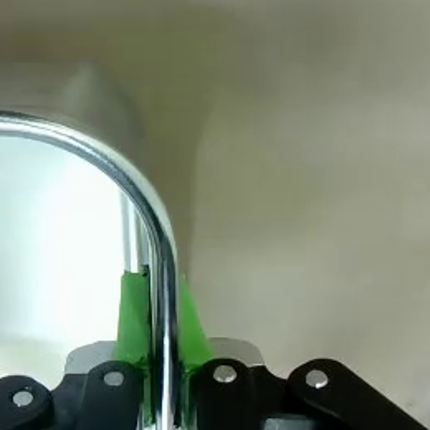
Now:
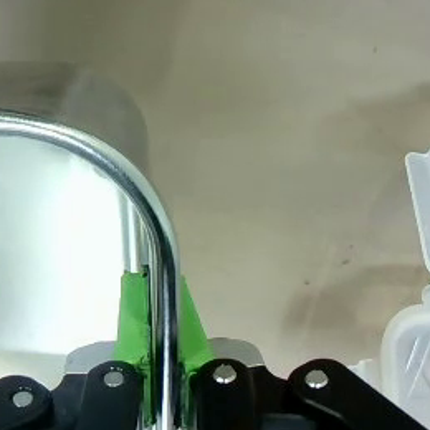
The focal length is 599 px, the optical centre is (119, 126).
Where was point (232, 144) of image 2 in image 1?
[276, 276]
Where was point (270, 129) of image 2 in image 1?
[335, 257]
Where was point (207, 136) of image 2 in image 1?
[240, 265]
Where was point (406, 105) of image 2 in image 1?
out of view
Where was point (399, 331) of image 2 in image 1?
out of view
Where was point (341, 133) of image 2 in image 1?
out of view
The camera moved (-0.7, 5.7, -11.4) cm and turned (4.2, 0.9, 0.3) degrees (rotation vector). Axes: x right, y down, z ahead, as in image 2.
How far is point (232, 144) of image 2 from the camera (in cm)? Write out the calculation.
Match in image 1: (276, 276)
Lens distortion: too large to triangulate
Depth by eye ≈ 30.8 cm
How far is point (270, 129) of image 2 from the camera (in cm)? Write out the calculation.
Match in image 1: (335, 257)
Lens distortion: too large to triangulate
Depth by eye ≈ 30.3 cm
